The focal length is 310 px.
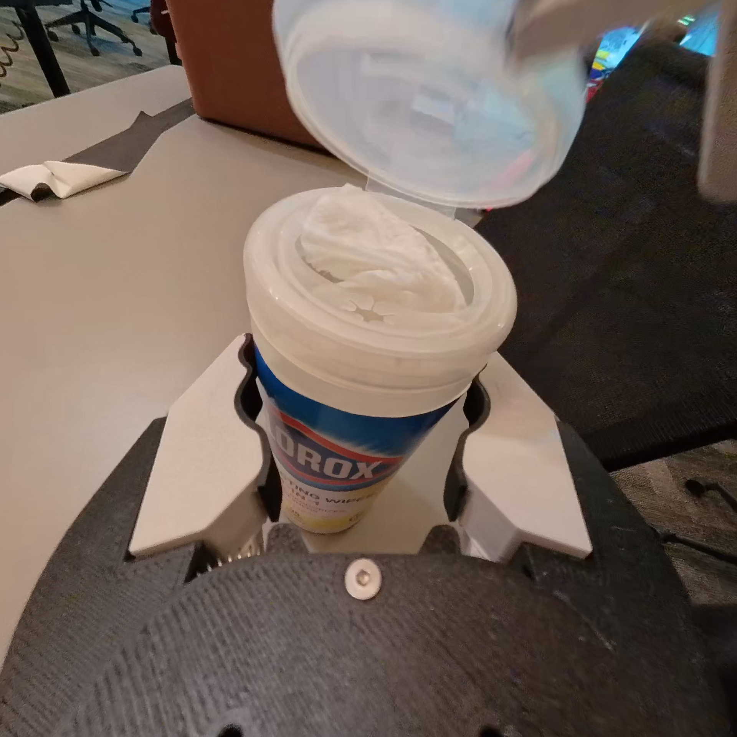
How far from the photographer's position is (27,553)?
0.191 m

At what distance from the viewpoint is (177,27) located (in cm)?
51.4

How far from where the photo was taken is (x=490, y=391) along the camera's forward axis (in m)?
0.098

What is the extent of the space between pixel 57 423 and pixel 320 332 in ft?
0.947

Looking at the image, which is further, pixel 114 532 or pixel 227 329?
pixel 227 329

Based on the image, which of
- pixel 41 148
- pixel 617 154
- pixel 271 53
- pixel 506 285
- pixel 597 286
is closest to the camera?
pixel 506 285

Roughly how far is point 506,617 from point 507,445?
4.1 centimetres

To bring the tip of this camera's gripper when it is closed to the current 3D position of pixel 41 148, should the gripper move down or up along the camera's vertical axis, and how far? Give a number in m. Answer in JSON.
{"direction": "up", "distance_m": 0.307}

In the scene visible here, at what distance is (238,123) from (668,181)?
716 millimetres

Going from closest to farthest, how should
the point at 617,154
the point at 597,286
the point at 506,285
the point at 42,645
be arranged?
1. the point at 42,645
2. the point at 506,285
3. the point at 597,286
4. the point at 617,154

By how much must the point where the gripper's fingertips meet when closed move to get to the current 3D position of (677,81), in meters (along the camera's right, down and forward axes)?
(0.280, -0.246, 0.127)

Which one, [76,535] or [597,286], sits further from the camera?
[597,286]

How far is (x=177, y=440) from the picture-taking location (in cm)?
8.0

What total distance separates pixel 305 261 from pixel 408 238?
0.034m

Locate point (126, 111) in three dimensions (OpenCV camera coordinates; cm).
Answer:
(-45.3, -48.1, 57.9)

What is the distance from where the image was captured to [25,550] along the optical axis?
0.630 ft

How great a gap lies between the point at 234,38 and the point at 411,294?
2.337 ft

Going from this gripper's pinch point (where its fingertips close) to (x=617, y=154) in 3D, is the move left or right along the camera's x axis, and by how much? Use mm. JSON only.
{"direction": "right", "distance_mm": 251}

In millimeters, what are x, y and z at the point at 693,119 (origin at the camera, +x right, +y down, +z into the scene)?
(268, -205, 254)

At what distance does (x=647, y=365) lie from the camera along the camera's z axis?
213 mm

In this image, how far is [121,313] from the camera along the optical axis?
312mm

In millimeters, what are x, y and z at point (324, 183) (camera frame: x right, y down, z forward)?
(-82, -343, 574)

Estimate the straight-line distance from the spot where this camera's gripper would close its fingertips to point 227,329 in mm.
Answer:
232

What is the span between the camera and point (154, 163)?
49.3cm

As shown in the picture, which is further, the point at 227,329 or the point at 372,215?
the point at 227,329

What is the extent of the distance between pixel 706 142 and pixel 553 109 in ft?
0.161

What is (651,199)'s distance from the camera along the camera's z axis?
0.857 ft
